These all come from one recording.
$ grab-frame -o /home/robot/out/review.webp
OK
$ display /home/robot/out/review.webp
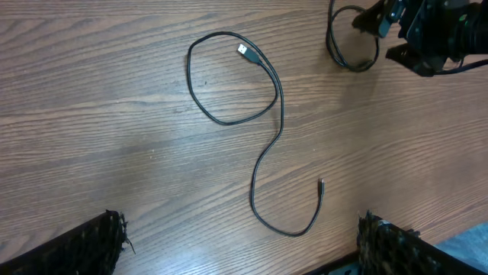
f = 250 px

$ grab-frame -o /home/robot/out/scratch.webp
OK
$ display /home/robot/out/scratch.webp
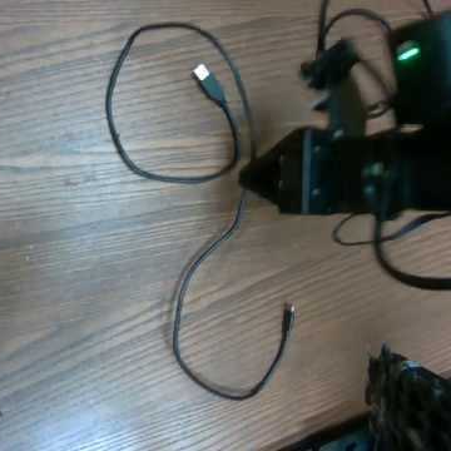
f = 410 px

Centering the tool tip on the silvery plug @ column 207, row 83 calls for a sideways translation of 3 cm to the right.
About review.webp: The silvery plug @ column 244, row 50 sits 37 cm from the gripper's fingertips.
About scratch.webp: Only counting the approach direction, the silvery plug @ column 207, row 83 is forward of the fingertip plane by 39 cm.
